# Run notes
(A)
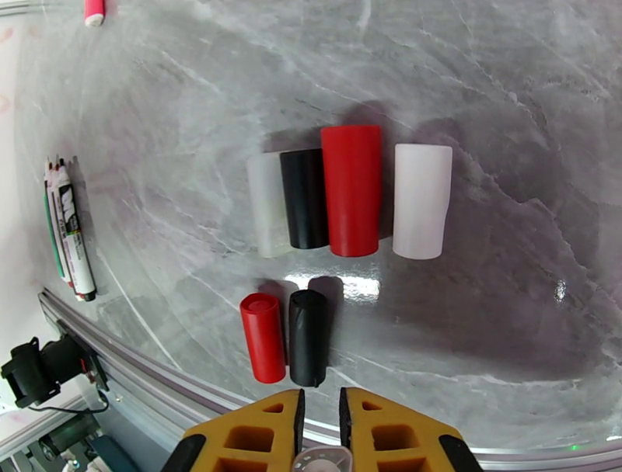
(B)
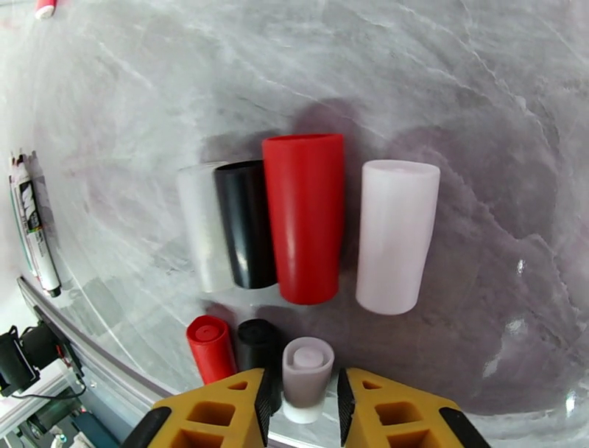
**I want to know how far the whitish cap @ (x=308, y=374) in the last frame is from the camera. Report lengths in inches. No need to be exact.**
3 inches.

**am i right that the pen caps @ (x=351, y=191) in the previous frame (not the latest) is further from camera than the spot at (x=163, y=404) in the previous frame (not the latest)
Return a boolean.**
False

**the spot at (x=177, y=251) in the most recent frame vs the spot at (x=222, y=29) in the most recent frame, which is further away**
The spot at (x=177, y=251) in the most recent frame.

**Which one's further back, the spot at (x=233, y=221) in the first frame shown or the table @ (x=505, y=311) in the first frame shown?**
The spot at (x=233, y=221) in the first frame shown.

